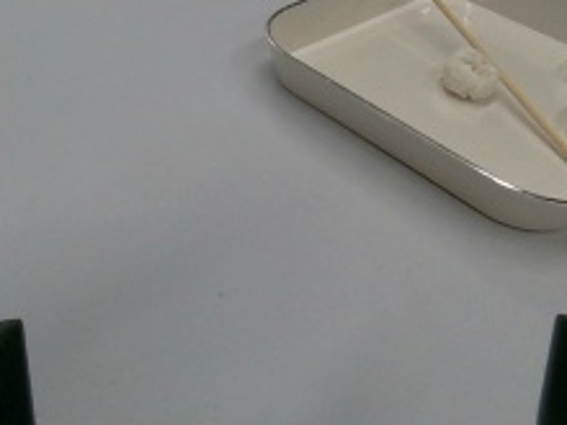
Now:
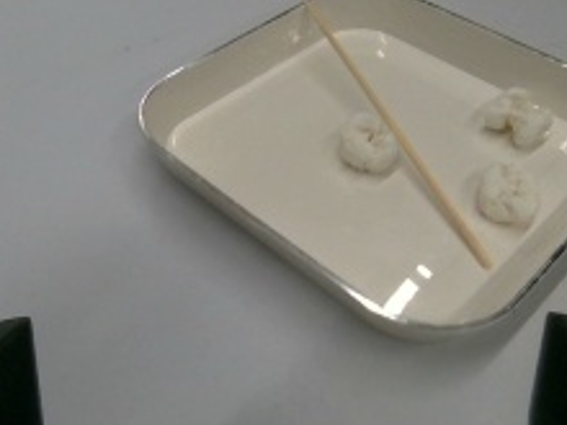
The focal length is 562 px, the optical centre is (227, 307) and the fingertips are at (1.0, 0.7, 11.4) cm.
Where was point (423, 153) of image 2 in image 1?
[521, 86]
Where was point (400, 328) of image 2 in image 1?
[513, 198]
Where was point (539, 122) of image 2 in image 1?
out of view
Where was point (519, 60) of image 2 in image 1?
out of view
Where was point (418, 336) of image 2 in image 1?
[529, 211]
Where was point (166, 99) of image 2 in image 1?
[290, 22]
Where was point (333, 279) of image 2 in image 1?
[458, 160]
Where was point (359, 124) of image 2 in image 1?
[463, 57]
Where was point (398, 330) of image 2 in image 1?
[509, 206]
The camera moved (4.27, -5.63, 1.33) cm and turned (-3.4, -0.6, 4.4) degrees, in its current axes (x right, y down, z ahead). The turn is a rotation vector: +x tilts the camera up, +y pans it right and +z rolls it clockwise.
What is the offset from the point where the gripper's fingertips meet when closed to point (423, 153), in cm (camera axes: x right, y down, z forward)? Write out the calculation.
In image 1: (521, 86)
Lens distortion: small
With the camera's turn undone = (521, 86) rotated by (3.4, 0.6, -4.4) degrees = (517, 22)
Disparity in y = 22 - 153 = -131 px
Pixels from centre = 22 - 307 = -285 px
Depth = (focal length * move down - pixels from centre * move ahead) / disparity = (562 * (-5.63) - (-285) * 1.33) / (-131) = (-3164.06 - (-379.05)) / (-131) = -2785.01 / (-131) = 21.3 cm
Right of the camera = (x - centre x) * depth / focal length = (423 - 227) * 21.3 / 562 = 7.4 cm
Down from the camera = (y - centre y) * depth / focal length = (153 - 307) * 21.3 / 562 = -5.8 cm
From the fingertips = (right, down, depth) - fingertips = (7.4, -5.8, 21.3) - (1.0, 0.7, 11.4) = (6.4, -6.5, 9.9) cm
Between the fingers? no
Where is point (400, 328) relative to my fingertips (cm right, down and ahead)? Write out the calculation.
In image 1: (513, 198)
Lens distortion: small
With the camera's turn undone = (513, 198) rotated by (3.4, 0.6, -4.4) degrees = (514, 140)
Disparity in y = 140 - 328 = -188 px
Pixels from centre = 140 - 307 = -167 px
Depth = (focal length * move down - pixels from centre * move ahead) / disparity = (562 * (-5.63) - (-167) * 1.33) / (-188) = (-3164.06 - (-222.11)) / (-188) = -2941.95 / (-188) = 15.6 cm
Right of the camera = (x - centre x) * depth / focal length = (400 - 227) * 15.6 / 562 = 4.8 cm
Down from the camera = (y - centre y) * depth / focal length = (328 - 307) * 15.6 / 562 = 0.6 cm
From the fingertips = (right, down, depth) - fingertips = (4.8, 0.6, 15.6) - (1.0, 0.7, 11.4) = (3.8, -0.1, 4.2) cm
Between the fingers? no
